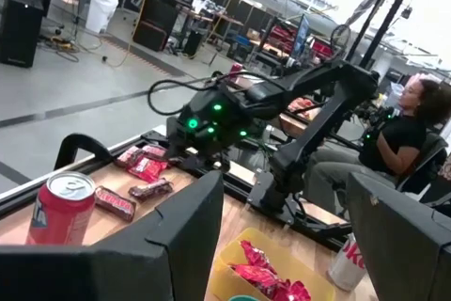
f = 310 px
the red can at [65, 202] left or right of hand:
left
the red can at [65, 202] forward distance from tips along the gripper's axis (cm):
21.7
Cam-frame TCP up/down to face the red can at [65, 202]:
down
